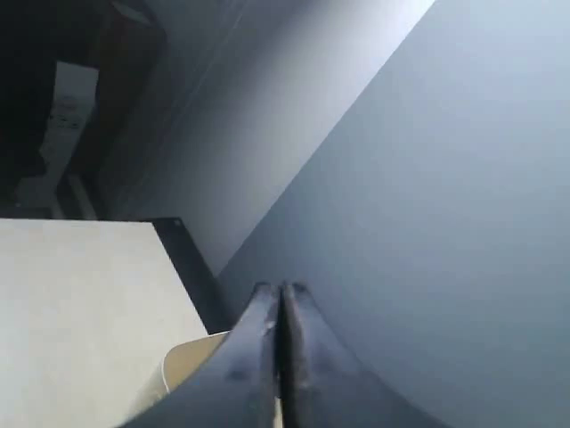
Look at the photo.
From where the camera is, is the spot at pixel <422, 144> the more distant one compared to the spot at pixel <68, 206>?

nope

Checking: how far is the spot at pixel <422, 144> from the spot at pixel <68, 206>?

roughly 172.5 cm

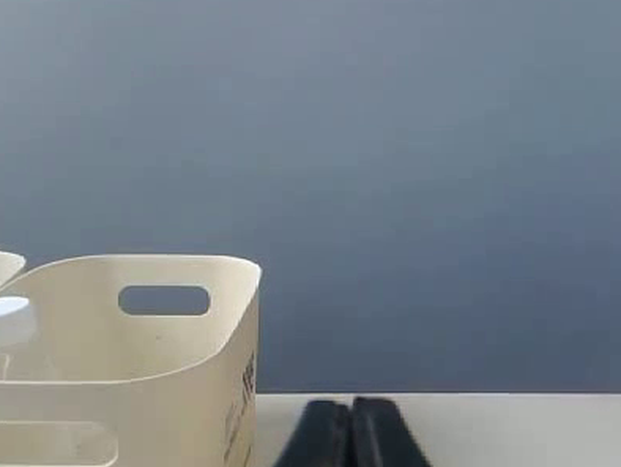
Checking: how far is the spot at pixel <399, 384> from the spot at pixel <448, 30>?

roughly 43.7 cm

